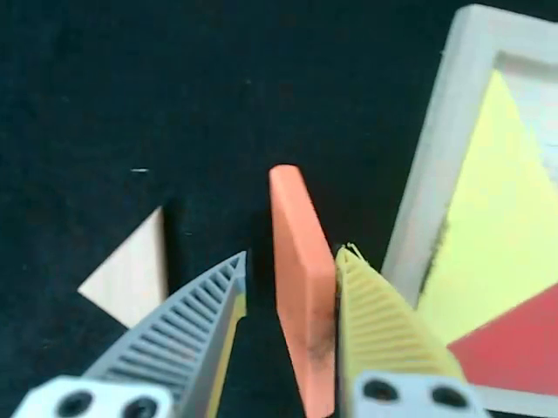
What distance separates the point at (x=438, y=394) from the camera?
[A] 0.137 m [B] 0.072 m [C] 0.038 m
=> B
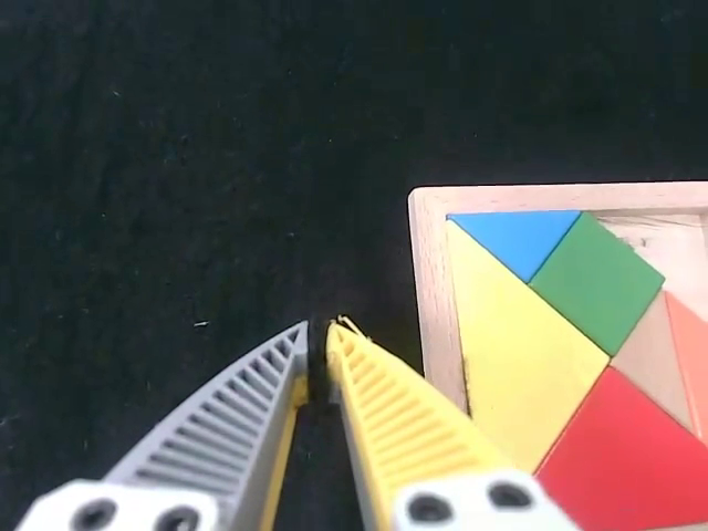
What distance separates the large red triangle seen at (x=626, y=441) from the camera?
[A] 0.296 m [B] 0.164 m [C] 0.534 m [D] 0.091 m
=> B
